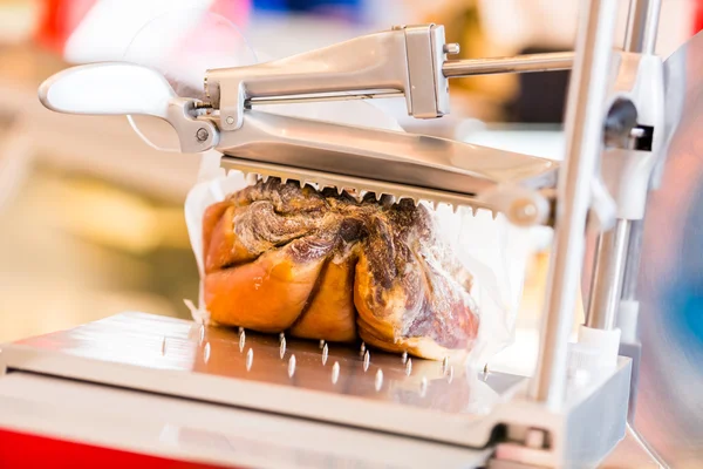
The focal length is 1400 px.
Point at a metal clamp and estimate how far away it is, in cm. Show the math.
Pixel: (343, 74)
Endpoints: (205, 90), (454, 51)
Size in the image = √((454 - 205)² + (90 - 51)²) = 252 px
Actual size ≈ 17.1 cm
Depth = focal length × actual size / size in the image = 1400 × 17.1 / 252 = 95.0 cm
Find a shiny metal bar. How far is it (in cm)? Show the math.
Pixel: (322, 97)
Endpoints: (247, 102), (403, 94)
Size in the image = √((403 - 247)² + (102 - 94)²) = 156 px
Actual size ≈ 10.9 cm
Depth = focal length × actual size / size in the image = 1400 × 10.9 / 156 = 97.8 cm
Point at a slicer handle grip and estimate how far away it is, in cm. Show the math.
Pixel: (128, 100)
Endpoints: (48, 79), (215, 126)
Size in the image = √((215 - 48)² + (126 - 79)²) = 173 px
Actual size ≈ 12.1 cm
Depth = focal length × actual size / size in the image = 1400 × 12.1 / 173 = 97.9 cm
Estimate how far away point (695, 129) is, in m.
1.04
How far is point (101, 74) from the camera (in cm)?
96.9
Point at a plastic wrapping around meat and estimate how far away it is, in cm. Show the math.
Pixel: (354, 265)
Endpoints: (190, 232), (518, 298)
Size in the image = √((518 - 190)² + (298 - 232)²) = 335 px
Actual size ≈ 24.0 cm
Depth = focal length × actual size / size in the image = 1400 × 24.0 / 335 = 100.3 cm
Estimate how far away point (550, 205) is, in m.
0.82
